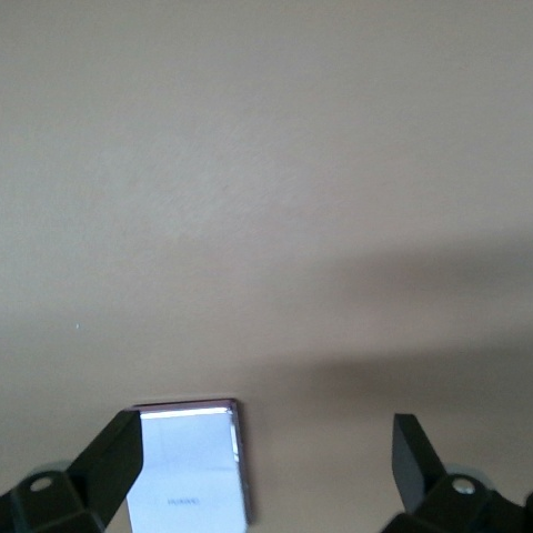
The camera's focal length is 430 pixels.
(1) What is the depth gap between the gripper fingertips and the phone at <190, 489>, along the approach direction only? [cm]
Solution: around 8.9 centimeters
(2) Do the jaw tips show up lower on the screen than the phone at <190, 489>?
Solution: no
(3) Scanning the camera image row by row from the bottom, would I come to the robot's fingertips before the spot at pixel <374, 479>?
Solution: no
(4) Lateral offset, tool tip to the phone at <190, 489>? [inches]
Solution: left by 2.2 inches
